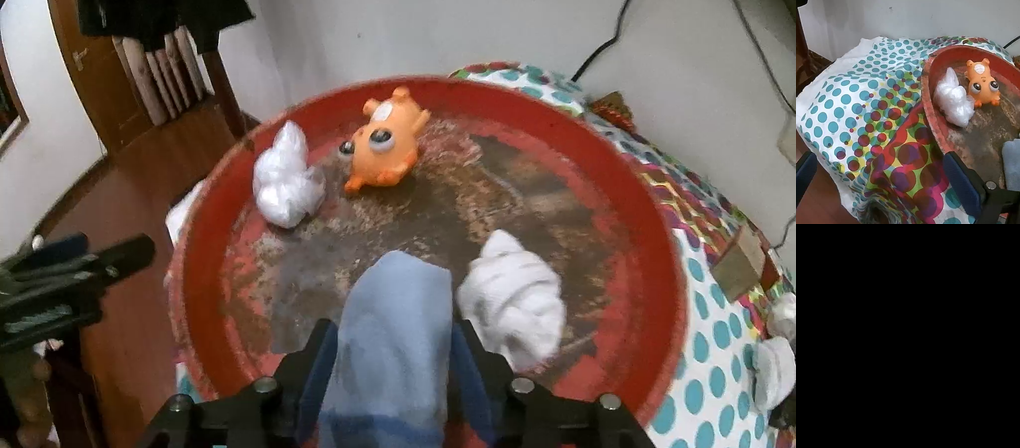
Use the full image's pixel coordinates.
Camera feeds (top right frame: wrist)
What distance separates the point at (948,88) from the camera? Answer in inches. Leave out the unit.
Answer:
8
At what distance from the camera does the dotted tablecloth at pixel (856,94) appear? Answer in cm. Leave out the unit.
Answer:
34
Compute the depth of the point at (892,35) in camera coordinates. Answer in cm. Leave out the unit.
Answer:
61
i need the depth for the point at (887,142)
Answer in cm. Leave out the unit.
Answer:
32
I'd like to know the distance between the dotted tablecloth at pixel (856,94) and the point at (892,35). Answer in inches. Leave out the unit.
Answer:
16
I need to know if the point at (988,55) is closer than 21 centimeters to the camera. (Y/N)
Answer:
N
